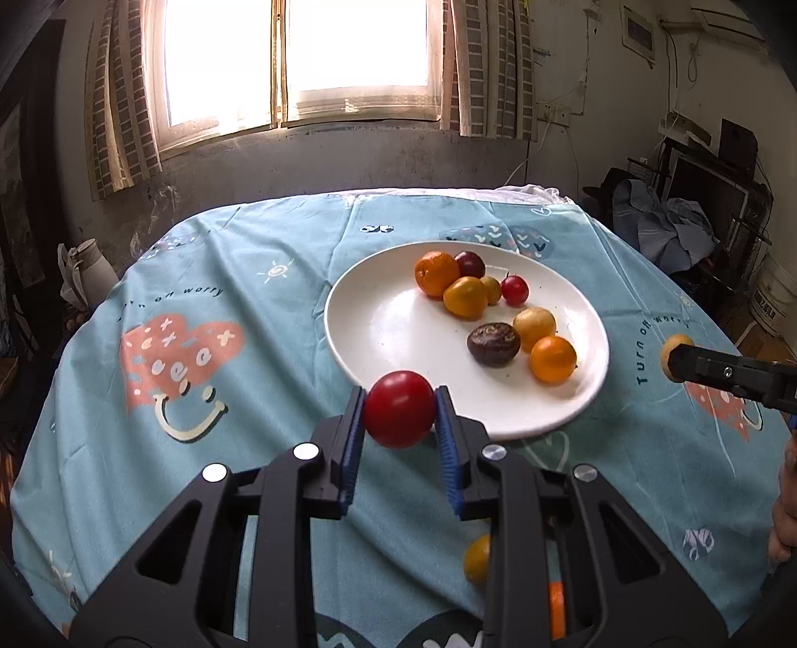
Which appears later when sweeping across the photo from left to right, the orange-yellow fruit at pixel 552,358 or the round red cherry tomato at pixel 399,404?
The orange-yellow fruit.

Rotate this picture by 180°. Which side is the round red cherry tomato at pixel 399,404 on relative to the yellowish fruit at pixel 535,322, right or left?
Right.

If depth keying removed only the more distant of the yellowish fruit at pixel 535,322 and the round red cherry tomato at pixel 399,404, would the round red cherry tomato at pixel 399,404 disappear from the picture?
No.

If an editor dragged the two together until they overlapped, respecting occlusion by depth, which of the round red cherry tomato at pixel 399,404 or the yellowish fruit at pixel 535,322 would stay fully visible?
The round red cherry tomato.

